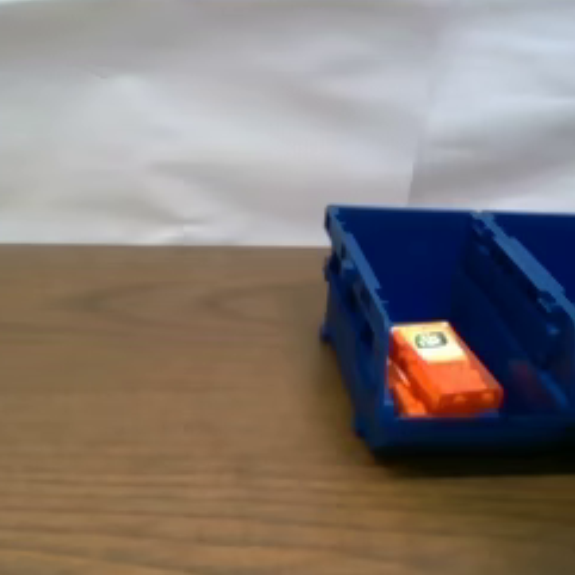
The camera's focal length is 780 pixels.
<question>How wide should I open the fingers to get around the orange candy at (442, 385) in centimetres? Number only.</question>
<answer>4.9</answer>
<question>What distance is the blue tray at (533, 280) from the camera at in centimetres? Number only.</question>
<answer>40.2</answer>
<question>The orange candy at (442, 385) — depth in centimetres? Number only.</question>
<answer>38.5</answer>
